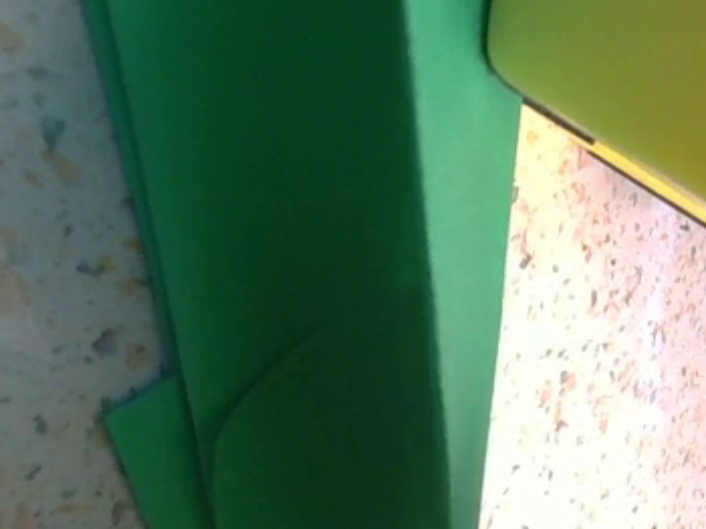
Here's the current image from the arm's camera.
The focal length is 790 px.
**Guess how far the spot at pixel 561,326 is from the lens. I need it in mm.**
134 mm

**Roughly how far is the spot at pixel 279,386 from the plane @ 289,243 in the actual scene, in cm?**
1.5 cm

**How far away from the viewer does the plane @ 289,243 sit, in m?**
0.077 m

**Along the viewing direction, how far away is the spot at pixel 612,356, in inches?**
6.0 in

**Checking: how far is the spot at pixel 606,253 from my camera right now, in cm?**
14.2 cm

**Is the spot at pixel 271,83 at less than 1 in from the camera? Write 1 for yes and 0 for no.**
0

